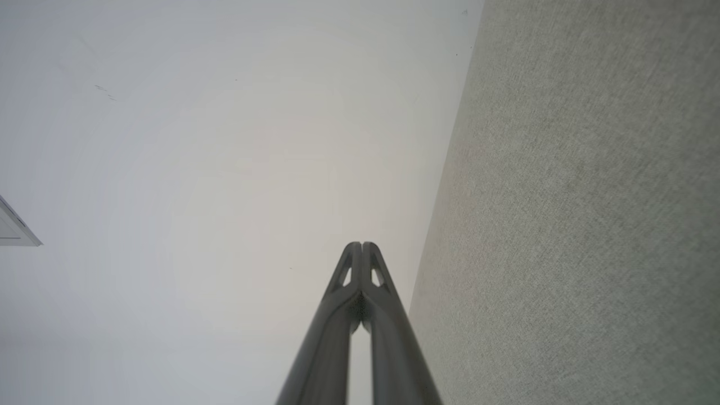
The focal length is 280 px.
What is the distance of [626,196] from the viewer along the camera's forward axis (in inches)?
5.48

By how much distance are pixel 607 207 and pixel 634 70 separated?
7.1cm

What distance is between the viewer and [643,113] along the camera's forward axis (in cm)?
12.7

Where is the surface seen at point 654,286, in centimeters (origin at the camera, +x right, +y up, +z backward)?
(13.4, -3.9, -11.9)

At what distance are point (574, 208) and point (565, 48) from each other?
0.338 ft

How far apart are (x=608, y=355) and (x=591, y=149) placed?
0.11 m

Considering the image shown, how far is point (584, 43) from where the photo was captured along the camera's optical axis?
16.0cm

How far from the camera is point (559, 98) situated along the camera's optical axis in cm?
17.9

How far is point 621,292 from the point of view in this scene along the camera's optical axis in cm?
13.4

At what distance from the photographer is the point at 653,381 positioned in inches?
4.65

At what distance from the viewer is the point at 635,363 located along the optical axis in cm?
12.7

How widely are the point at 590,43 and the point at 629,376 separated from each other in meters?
0.18

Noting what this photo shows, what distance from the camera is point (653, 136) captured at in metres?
0.12

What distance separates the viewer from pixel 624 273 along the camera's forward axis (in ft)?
0.43

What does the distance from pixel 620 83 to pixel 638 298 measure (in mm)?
107

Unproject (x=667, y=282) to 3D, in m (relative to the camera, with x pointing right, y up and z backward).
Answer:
(0.135, -0.035, -0.114)

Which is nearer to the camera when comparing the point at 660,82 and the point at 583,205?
the point at 660,82

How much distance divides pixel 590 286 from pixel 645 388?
2.01 inches

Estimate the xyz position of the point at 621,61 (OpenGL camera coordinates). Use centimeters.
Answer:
(13.5, 7.2, -13.6)
